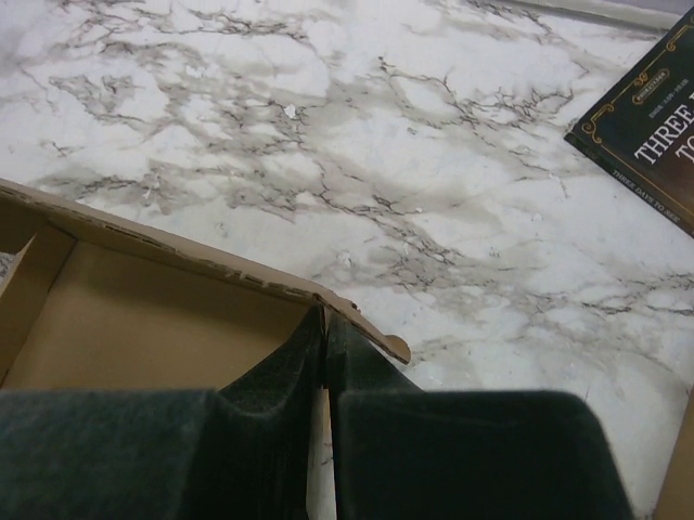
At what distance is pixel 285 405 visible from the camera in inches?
2.58

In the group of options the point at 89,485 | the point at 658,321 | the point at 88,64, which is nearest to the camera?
the point at 89,485

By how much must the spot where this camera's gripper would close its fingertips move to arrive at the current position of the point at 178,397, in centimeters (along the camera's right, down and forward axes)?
(-0.7, -0.7, -11.5)

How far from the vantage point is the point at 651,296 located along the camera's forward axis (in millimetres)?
268

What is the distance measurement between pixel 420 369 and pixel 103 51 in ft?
1.127

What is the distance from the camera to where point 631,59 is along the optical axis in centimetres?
32.6

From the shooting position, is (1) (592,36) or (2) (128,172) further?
(1) (592,36)

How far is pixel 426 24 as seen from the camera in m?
0.340

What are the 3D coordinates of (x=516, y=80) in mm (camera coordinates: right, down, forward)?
(127, -138, 321)

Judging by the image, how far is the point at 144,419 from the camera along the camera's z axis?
33mm

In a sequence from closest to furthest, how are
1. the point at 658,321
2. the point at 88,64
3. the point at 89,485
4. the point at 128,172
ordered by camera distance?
the point at 89,485
the point at 658,321
the point at 128,172
the point at 88,64

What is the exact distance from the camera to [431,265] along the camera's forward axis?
0.276m

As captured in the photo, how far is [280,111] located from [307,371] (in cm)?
26.7

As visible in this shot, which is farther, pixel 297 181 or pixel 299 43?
pixel 299 43

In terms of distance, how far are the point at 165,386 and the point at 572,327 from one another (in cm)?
25.2

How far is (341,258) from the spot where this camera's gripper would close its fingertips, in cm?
13.2

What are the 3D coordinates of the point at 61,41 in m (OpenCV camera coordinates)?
(-0.233, -0.178, 0.341)

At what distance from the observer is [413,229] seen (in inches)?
11.21

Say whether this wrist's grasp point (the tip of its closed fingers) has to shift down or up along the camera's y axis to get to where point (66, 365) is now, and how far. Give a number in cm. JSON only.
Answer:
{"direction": "down", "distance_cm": 4.6}

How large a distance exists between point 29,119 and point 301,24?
0.221 meters

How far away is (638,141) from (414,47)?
176 mm

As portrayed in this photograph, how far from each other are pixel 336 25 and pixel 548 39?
6.62 inches

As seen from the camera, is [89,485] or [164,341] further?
[164,341]

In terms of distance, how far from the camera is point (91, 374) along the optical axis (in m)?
0.261

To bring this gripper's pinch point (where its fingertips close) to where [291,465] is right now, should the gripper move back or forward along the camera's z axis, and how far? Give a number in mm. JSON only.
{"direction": "back", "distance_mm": 93}

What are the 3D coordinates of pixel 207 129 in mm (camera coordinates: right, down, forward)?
(-104, -97, 312)

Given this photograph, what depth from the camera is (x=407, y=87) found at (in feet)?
1.053
